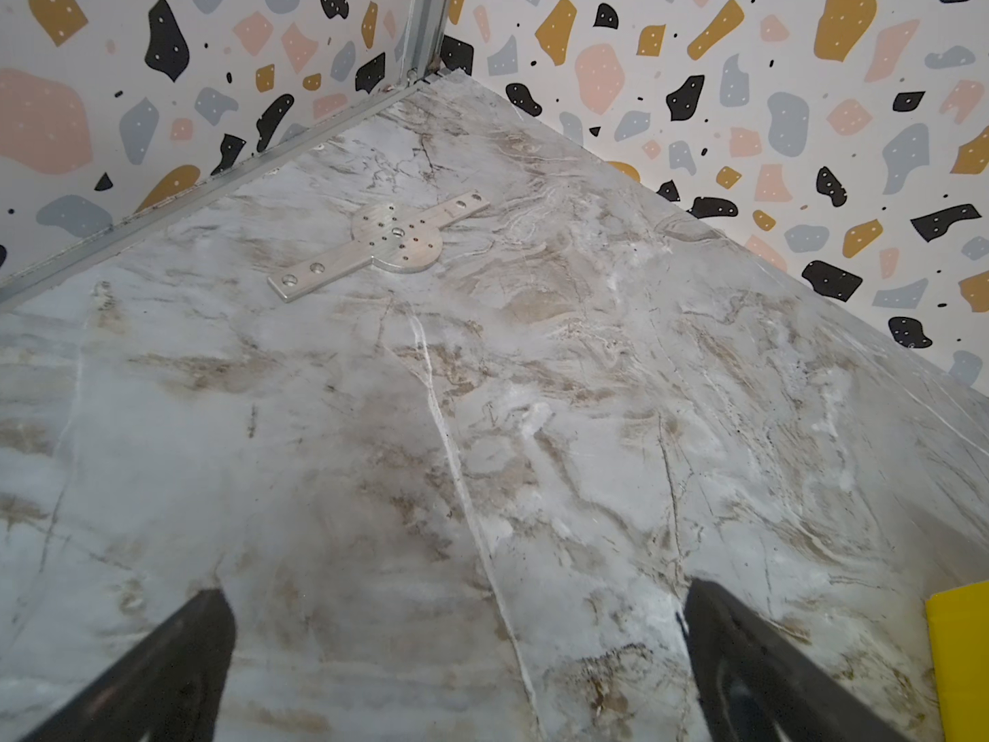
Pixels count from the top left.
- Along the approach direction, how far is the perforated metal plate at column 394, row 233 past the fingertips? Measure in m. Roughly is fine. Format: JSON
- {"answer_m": 0.27}
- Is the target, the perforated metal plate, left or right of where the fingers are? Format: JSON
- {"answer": "left"}
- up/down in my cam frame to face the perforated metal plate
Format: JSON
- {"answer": "up"}
